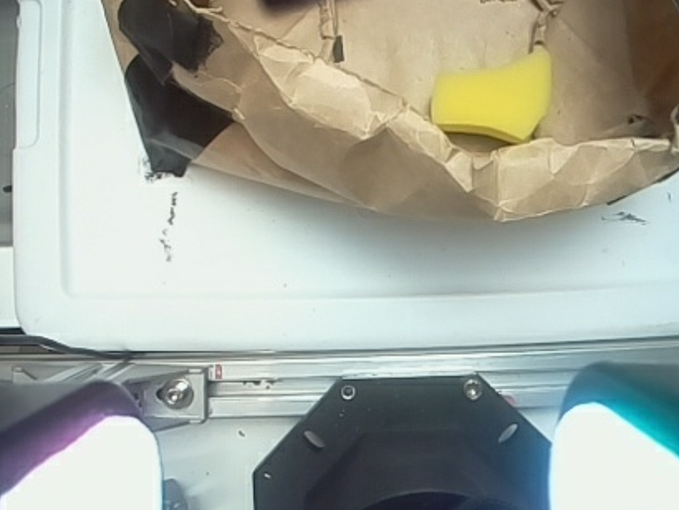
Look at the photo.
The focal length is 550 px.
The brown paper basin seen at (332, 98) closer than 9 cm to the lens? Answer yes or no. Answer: no
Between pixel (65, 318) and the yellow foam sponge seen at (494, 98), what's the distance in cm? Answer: Roughly 24.3 cm.
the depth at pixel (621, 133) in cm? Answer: 27.0 cm.
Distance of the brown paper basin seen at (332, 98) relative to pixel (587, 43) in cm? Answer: Around 18.2 cm.
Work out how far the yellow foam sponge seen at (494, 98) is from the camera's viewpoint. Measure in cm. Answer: It's roughly 25.1 cm from the lens.
